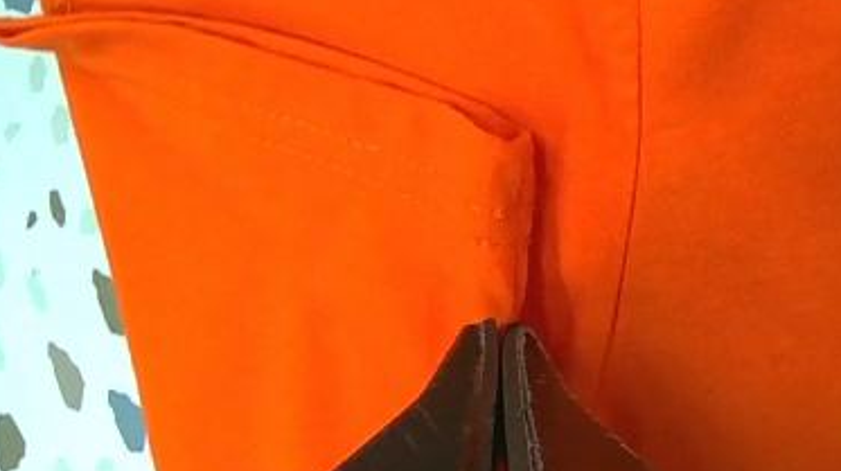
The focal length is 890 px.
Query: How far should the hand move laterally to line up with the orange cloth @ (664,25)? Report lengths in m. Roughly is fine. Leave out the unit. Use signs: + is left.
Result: -0.03
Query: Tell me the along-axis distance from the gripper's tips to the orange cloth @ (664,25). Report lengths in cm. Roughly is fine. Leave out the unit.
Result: 4
